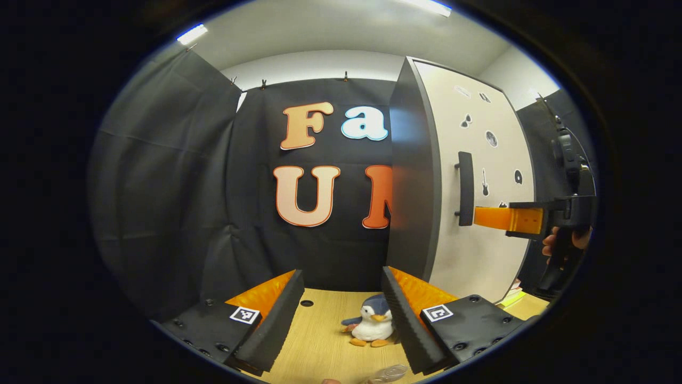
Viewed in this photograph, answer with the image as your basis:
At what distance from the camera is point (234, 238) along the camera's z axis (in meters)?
0.694

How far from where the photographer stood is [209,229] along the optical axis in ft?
1.878

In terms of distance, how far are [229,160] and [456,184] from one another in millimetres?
959

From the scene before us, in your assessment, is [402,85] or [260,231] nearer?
[402,85]

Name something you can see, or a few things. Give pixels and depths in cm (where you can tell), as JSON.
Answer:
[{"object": "penguin toy", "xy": [373, 321]}, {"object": "handle", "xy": [465, 187], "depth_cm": 22.7}, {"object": "desk", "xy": [320, 342]}]

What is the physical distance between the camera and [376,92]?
797 millimetres

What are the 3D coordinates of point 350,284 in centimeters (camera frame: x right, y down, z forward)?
(4.9, 48.8, 68.9)

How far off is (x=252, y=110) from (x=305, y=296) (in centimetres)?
117.4

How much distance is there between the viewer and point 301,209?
736 mm

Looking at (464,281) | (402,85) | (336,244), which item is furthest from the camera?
(336,244)

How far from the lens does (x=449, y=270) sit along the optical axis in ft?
0.825

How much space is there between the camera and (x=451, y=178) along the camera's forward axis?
0.865 ft

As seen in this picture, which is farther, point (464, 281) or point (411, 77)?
point (411, 77)

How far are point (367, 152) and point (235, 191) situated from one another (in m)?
0.680

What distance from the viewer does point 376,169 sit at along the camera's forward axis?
702mm

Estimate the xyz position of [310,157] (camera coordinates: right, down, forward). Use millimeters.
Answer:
(-138, -188, 759)

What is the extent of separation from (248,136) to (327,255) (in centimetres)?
80.9

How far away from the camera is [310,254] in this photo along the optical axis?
710 millimetres
